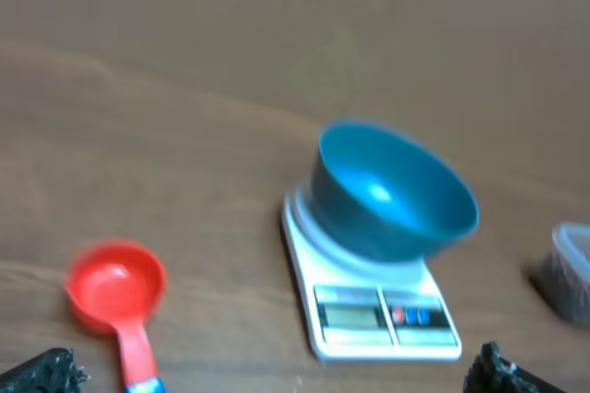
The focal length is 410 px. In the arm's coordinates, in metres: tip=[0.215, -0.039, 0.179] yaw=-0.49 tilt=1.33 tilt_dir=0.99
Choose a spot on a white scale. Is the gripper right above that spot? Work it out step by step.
White scale: pixel (385, 316)
Where the gripper would land: below the picture
Offset right in the picture ≈ 0.165 m
Offset up in the picture ≈ 0.177 m
Picture right, in the arm's axes = (cos(yaw), sin(yaw)) = (cos(-0.49), sin(-0.49)) = (0.882, -0.471)
Picture up, in the arm's axes = (-sin(yaw), cos(yaw)) = (0.471, 0.882)
Move = offset right · picture right + offset up · picture up = 0.165 · (0.882, -0.471) + 0.177 · (0.471, 0.882) = (0.229, 0.078) m
Goal = tip + move = (0.215, -0.039) + (0.229, 0.078) = (0.444, 0.039) m
Distance to move = √(0.229² + 0.078²) = 0.242 m
Lined up (within 0.02 m)? 0.242 ≥ 0.02, so no
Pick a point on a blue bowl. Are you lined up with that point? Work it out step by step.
Blue bowl: pixel (391, 193)
Where the gripper would land: below the picture
Offset right in the picture ≈ 0.188 m
Offset up in the picture ≈ 0.334 m
Picture right, in the arm's axes = (cos(yaw), sin(yaw)) = (cos(-0.49), sin(-0.49)) = (0.882, -0.471)
Picture up, in the arm's axes = (-sin(yaw), cos(yaw)) = (0.471, 0.882)
Move = offset right · picture right + offset up · picture up = 0.188 · (0.882, -0.471) + 0.334 · (0.471, 0.882) = (0.323, 0.206) m
Goal = tip + move = (0.215, -0.039) + (0.323, 0.206) = (0.538, 0.167) m
Distance to move = √(0.323² + 0.206²) = 0.383 m
Lined up (within 0.02 m)? 0.383 ≥ 0.02, so no
